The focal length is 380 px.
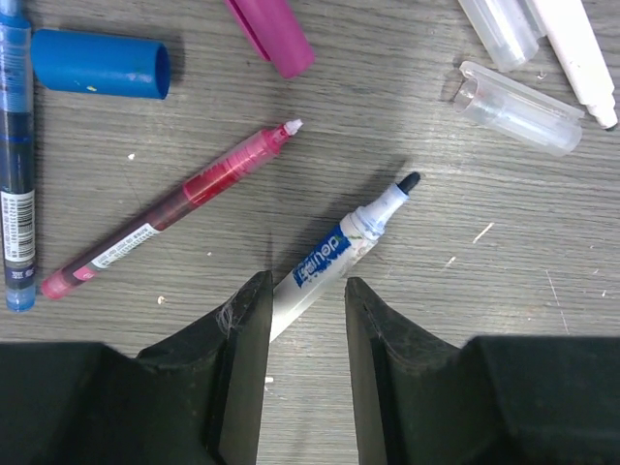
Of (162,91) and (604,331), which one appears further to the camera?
(604,331)

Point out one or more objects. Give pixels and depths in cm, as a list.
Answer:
- black-tipped white pen (373,218): 12.7 cm

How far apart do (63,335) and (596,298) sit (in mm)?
245

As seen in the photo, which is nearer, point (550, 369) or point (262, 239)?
point (550, 369)

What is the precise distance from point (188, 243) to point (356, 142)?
7.4 cm

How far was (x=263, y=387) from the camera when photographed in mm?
127

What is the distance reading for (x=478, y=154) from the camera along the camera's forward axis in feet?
0.425

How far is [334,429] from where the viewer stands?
0.743ft

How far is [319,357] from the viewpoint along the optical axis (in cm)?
18.8

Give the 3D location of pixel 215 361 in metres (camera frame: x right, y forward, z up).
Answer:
(-0.017, 0.066, -0.022)

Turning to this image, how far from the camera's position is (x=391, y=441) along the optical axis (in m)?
0.071

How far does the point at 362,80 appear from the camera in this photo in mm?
114

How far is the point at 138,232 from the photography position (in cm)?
13.1

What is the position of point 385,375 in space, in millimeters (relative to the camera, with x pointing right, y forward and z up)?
(14, 71, -27)

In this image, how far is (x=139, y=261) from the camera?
150 mm

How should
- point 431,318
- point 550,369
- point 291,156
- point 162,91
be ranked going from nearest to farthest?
point 550,369
point 162,91
point 291,156
point 431,318

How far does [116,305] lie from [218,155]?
86 millimetres

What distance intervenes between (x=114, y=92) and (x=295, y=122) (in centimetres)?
5.1
